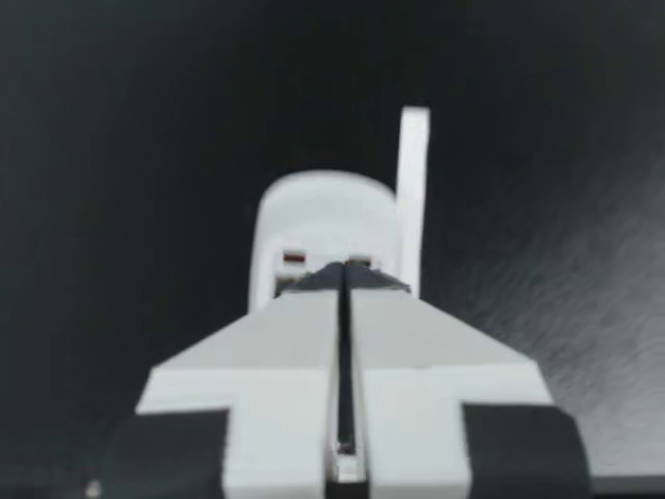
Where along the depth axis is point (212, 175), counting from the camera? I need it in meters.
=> 0.229 meters.
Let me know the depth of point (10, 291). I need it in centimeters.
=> 21.9 centimeters.
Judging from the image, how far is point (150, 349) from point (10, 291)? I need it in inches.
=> 2.0 inches.
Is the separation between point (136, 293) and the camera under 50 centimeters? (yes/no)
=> Yes.
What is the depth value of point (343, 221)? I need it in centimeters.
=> 20.7 centimeters.
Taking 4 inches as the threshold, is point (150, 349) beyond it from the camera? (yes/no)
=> Yes.
